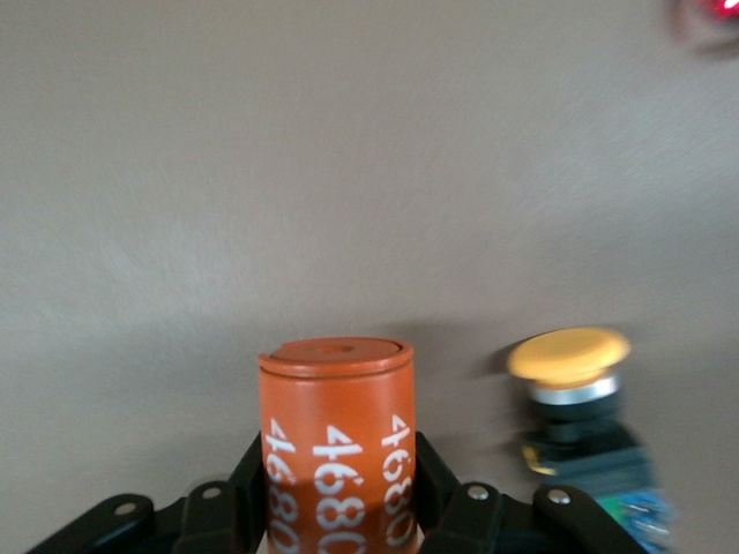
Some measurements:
- distance camera the numbered orange cylinder near (337,443)
Reply in plain English.
- I'd say 10.8 centimeters.
- What's the range from the camera to the yellow-capped button near (572,382)? Reply in plain English.
- I'd estimate 15.5 centimeters.
- Checking: how far is the surface at (204,226) from my camera right now? Reply in plain English.
- 19.1 centimeters or so.
